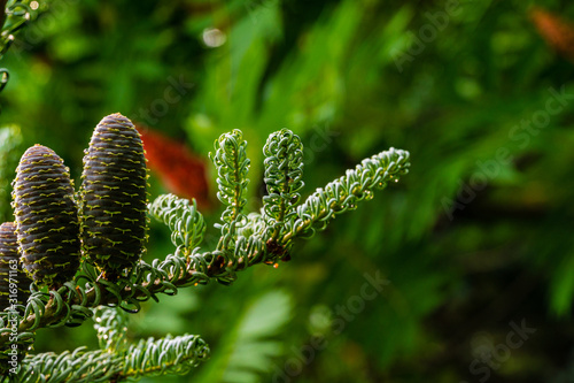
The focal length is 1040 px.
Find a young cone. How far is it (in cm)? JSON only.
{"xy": [114, 197], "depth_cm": 36.6}
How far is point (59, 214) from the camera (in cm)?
36.5
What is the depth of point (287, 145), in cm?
37.2
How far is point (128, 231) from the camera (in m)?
0.36
